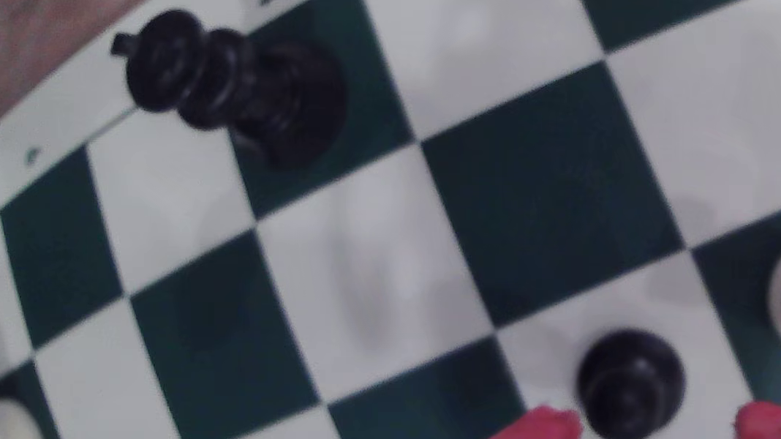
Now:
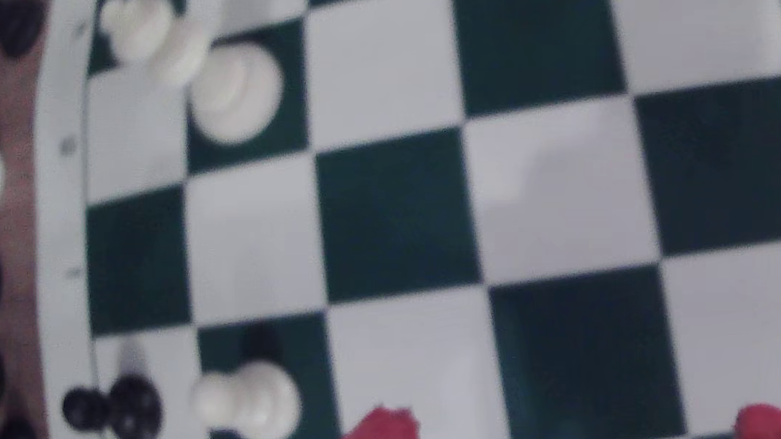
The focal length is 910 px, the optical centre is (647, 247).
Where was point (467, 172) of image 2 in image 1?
out of view
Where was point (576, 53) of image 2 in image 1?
[265, 360]
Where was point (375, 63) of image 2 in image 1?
[104, 401]
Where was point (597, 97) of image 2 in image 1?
[299, 407]
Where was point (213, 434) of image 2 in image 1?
out of view
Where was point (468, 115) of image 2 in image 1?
out of view
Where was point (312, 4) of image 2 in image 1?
[37, 341]
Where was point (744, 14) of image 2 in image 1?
[421, 269]
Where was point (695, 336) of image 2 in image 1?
out of view
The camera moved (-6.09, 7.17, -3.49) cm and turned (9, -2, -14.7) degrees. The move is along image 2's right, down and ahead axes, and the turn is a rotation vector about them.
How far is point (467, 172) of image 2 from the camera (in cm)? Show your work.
Match in image 1: out of view, so can't triangulate
Depth by eye: about 19.3 cm
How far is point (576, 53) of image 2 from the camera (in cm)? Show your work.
Match in image 1: (265, 360)
Lens distortion: too large to triangulate
Depth by eye: about 19.7 cm
